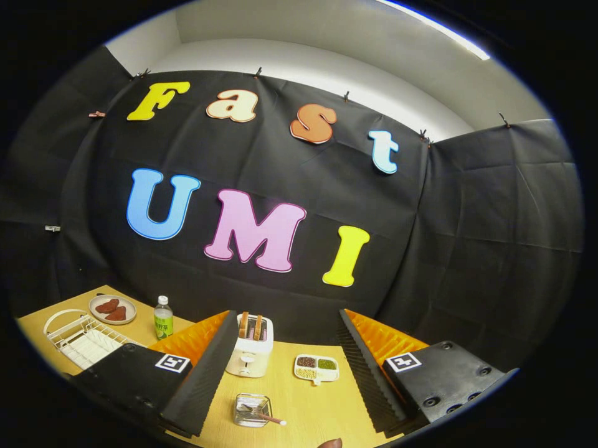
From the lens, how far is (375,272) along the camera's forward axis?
887 millimetres

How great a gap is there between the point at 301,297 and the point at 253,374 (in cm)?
43.3

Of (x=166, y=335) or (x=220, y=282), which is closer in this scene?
(x=166, y=335)

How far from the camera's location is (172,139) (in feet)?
2.239

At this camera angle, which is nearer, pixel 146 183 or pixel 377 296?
pixel 146 183

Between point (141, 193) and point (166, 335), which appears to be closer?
point (166, 335)

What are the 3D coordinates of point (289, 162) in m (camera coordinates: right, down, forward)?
(-0.036, -0.294, 0.806)

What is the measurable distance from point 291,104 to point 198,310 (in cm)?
113.5

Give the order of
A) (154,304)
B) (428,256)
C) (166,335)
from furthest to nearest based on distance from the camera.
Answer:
1. (428,256)
2. (154,304)
3. (166,335)

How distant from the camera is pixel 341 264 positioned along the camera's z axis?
841 mm

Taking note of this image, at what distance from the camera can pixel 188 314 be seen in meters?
0.664

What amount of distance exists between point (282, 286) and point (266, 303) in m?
0.102

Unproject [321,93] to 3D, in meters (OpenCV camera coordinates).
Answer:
(0.128, -0.800, 0.872)

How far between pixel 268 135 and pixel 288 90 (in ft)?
1.186

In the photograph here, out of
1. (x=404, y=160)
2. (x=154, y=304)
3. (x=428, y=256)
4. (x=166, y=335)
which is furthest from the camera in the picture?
(x=404, y=160)

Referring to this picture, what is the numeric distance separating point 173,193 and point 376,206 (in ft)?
2.867

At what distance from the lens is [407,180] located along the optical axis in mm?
947

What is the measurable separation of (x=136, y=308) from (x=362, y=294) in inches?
38.74

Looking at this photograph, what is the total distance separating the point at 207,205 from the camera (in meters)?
0.713

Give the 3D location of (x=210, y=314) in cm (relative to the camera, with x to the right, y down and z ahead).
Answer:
(-35.1, 41.4, 68.7)

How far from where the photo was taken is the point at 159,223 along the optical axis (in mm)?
659

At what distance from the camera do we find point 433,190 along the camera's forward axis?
93.5 cm

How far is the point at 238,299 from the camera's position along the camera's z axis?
0.720m
